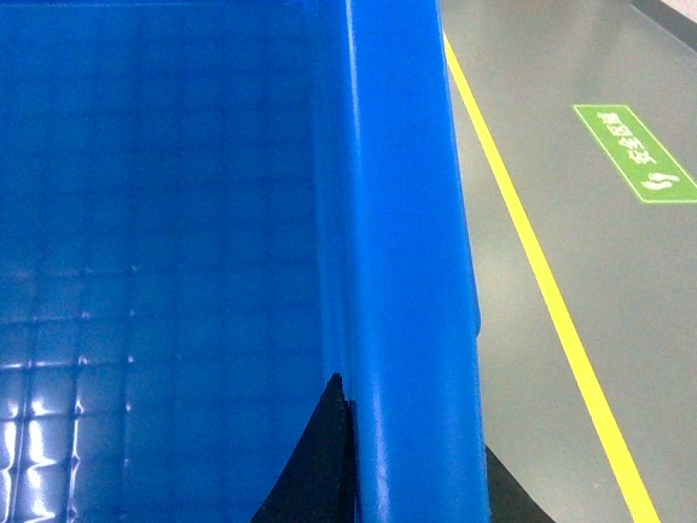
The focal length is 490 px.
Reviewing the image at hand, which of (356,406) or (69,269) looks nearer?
(356,406)

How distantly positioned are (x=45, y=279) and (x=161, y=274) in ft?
0.179

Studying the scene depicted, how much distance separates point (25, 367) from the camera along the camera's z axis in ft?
0.705

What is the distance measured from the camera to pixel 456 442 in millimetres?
63

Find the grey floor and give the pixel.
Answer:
(603,97)

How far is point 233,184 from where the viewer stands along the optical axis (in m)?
0.239

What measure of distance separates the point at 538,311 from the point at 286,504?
4.753ft

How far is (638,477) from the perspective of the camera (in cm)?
111.9

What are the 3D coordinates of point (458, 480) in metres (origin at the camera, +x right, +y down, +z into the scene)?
(0.014, 0.028, 0.061)

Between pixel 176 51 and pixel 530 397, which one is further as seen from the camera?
pixel 530 397

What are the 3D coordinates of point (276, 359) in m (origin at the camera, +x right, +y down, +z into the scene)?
(-0.033, 0.045, 0.220)

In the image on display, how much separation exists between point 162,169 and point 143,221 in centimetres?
2.8

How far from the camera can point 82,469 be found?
0.663 feet

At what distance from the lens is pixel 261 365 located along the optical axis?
0.218 meters

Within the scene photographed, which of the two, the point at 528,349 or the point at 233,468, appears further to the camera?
the point at 528,349

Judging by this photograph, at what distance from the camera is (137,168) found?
24.0 cm

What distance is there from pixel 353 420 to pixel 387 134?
43mm

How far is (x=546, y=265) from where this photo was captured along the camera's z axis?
150.0 cm
